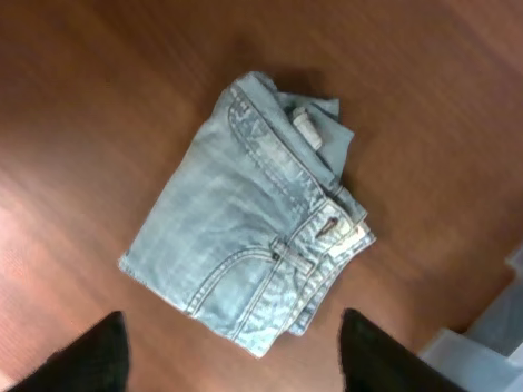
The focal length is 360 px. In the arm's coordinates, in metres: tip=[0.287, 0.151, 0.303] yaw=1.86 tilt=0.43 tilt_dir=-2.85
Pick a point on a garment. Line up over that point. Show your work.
Garment: pixel (254, 233)
Going straight down, the gripper lands at: (235, 227)
Offset right in the image ≈ 0.019 m
Offset up in the image ≈ -0.006 m
Image right, in the arm's axes = (cos(yaw), sin(yaw)) = (cos(1.86), sin(1.86)) = (-0.285, 0.958)
Image up, in the arm's axes = (-sin(yaw), cos(yaw)) = (-0.958, -0.285)
Move = offset right × image right + offset up × image up = 0.019 × (-0.285, 0.958) + (-0.006) × (-0.958, -0.285) = (0.000, 0.020) m
Goal = tip + move = (0.287, 0.151) + (0.000, 0.020) = (0.287, 0.171) m
Length of the move = √(0.000² + 0.020²) = 0.02000 m
Lined up already (within 0.02 m)? 0.02000 ≥ 0.02, so no
